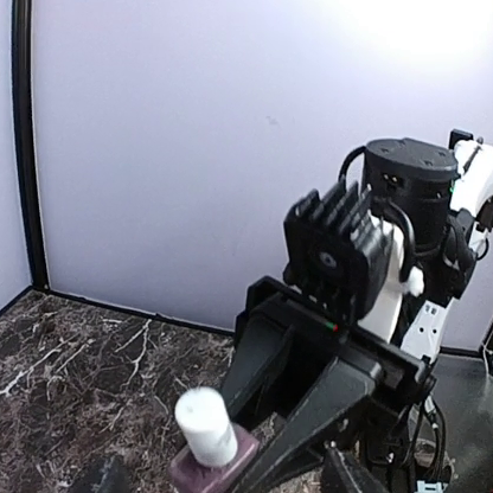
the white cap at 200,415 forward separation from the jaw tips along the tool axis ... 0.03 metres
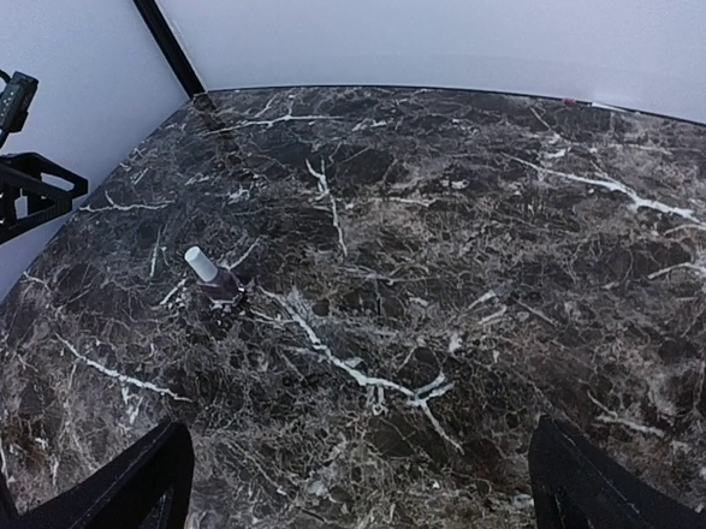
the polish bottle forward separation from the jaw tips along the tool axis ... 0.23 metres
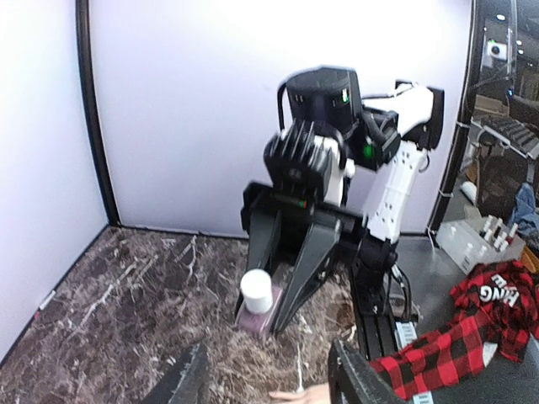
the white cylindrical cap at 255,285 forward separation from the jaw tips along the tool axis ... 0.06 metres
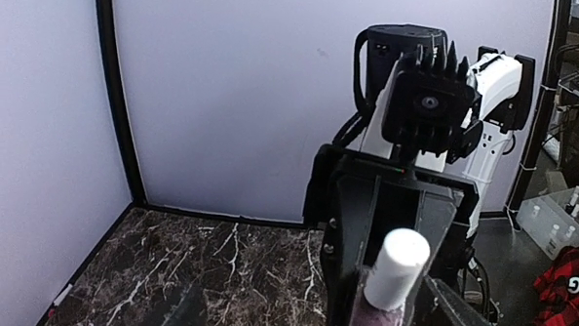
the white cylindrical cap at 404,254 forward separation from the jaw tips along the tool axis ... 0.01 metres
